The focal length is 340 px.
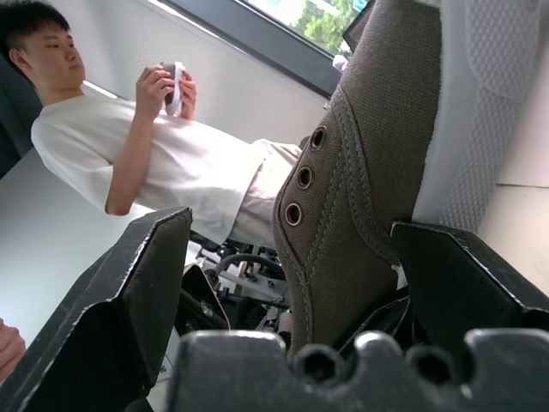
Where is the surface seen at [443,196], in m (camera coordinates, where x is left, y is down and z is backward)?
(-0.048, -0.003, -0.094)

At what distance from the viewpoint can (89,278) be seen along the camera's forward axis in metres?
0.063

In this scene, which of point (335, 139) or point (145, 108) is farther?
point (145, 108)

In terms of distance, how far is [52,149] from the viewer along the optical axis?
874 millimetres

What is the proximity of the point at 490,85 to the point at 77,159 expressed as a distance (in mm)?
975

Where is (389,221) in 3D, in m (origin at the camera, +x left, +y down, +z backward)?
(-0.037, 0.005, -0.105)

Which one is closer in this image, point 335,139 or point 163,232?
point 163,232

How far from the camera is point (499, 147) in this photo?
87 millimetres

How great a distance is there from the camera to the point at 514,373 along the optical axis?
47 mm

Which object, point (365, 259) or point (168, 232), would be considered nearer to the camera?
point (168, 232)

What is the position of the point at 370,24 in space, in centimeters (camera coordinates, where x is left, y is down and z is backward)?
(-3.2, -5.9, -11.0)

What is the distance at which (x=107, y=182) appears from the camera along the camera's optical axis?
874 mm

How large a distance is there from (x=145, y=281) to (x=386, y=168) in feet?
0.244

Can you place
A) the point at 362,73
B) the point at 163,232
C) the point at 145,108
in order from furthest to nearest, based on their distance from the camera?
1. the point at 145,108
2. the point at 362,73
3. the point at 163,232

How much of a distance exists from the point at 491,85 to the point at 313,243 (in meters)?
0.068

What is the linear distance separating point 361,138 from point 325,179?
0.018 meters

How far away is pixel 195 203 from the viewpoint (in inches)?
35.37

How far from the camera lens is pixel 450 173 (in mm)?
92

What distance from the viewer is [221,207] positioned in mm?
897

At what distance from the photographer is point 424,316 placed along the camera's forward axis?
8.6 cm

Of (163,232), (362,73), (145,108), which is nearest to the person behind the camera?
(163,232)

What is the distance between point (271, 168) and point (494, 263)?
2.953 ft
